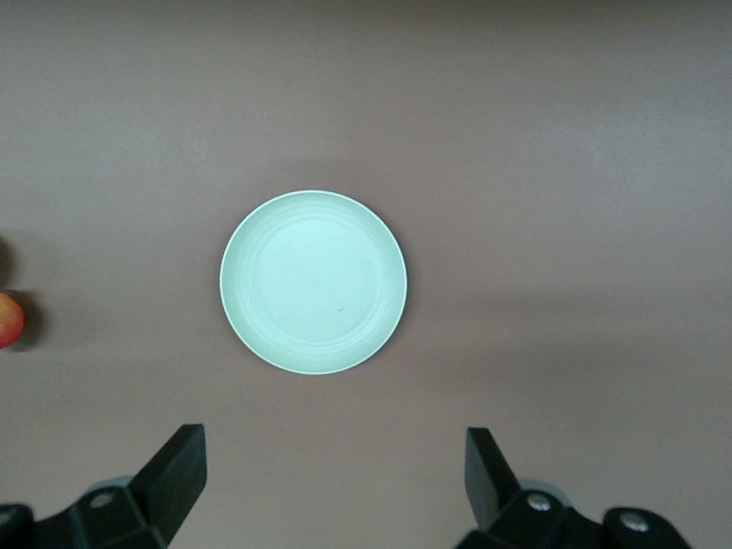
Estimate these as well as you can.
[request] I want to touch the green plate at pixel (313,280). How should I move, in my own frame?
A. right 2 inches, then up 0 inches, then forward 16 inches
B. left 2 inches, then up 0 inches, then forward 16 inches
[reply] B
